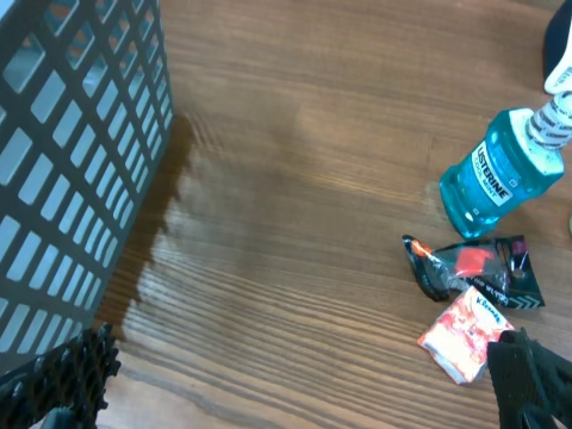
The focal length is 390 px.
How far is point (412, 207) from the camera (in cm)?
42.5
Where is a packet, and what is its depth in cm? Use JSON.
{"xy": [486, 262], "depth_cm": 38.0}
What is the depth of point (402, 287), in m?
0.388
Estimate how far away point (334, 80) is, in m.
0.488
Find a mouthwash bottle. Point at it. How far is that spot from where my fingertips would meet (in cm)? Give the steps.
Where the fingertips would meet: at (297, 353), depth ~ 9.5 cm
Mouthwash bottle: at (508, 172), depth ~ 31.9 cm
Forward = object depth - fingertip depth = 31.9 - 9.5 = 22.4 cm
Right of the fingertips ~ 17.2 cm
Down from the fingertips ~ -7.0 cm
Straight-line distance = sqrt(forward**2 + right**2 + down**2) = sqrt(22.4**2 + 17.2**2 + (-7.0)**2) = 29.1 cm
